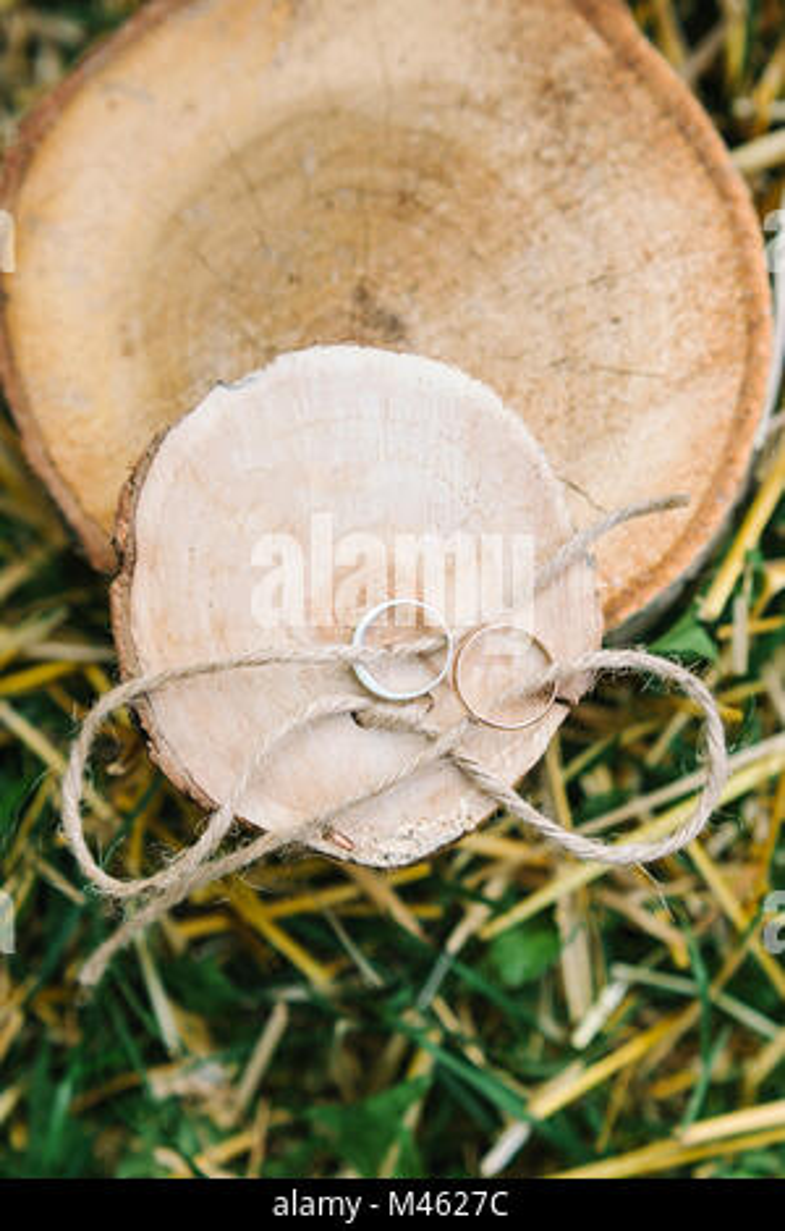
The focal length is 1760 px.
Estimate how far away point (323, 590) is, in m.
0.362
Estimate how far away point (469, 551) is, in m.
0.364
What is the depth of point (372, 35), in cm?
42.5
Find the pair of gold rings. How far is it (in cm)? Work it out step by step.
Position in the image: (456, 663)
Edge pixels: (354, 635), (556, 695)
Size in pixels = √((556 − 354)² + (695 − 635)²) = 211 px
Real size ≈ 4.3 cm
Distance = focal length × real size / size in pixels = 1760 × 4.3 / 211 = 35.9 cm
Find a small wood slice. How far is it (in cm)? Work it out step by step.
Position in the image: (370, 498)
Edge pixels: (276, 828), (380, 352)
Size in pixels = √((380 − 276)² + (828 − 352)²) = 487 px
Real size ≈ 10.0 cm
Distance = focal length × real size / size in pixels = 1760 × 10.0 / 487 = 36.1 cm
